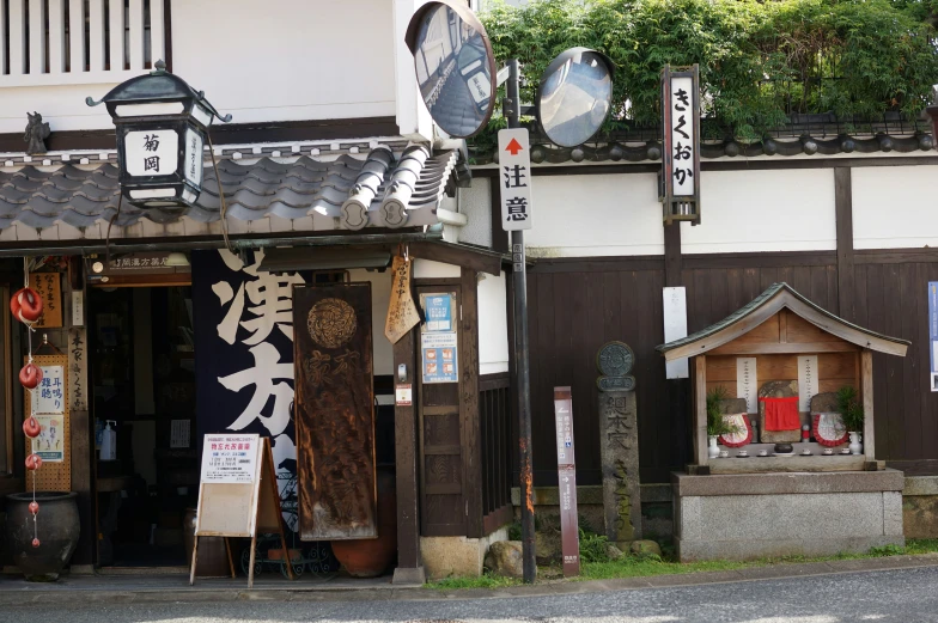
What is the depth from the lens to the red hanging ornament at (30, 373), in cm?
1085.2
